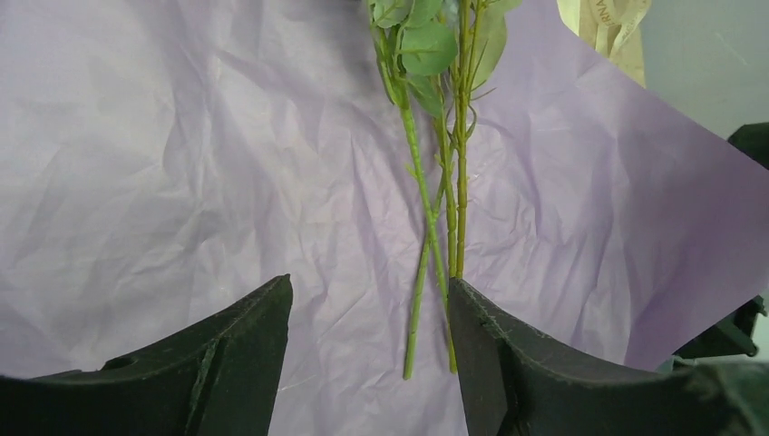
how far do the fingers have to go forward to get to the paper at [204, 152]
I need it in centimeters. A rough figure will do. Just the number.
8
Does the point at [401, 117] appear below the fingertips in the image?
no
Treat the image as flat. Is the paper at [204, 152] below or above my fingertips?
above
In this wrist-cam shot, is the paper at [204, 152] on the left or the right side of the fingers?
left
